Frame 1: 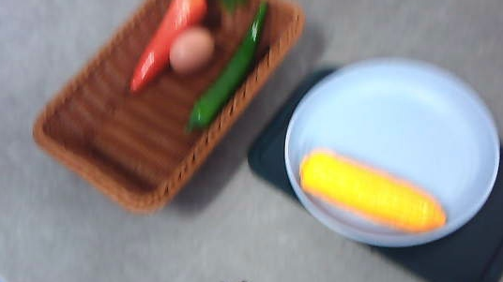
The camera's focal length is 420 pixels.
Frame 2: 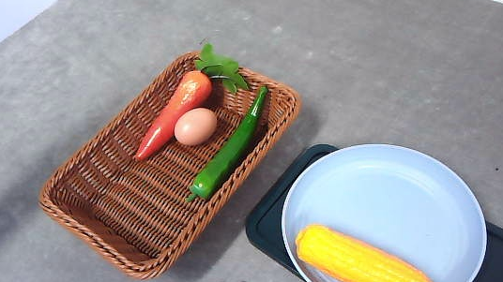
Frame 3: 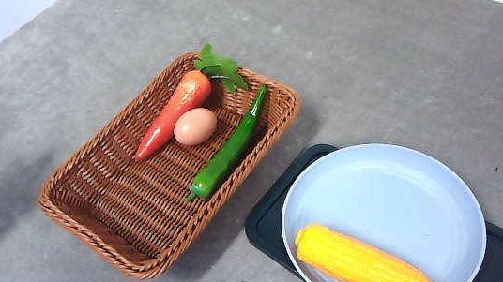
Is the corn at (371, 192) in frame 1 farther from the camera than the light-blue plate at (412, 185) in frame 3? no
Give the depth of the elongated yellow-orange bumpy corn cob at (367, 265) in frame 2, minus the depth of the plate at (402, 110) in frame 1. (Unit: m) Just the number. -0.060
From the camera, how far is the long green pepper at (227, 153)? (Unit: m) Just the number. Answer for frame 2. 0.510
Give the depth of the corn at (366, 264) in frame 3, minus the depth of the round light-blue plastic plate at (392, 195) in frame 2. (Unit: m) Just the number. -0.076
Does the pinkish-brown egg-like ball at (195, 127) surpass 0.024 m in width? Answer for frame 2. yes
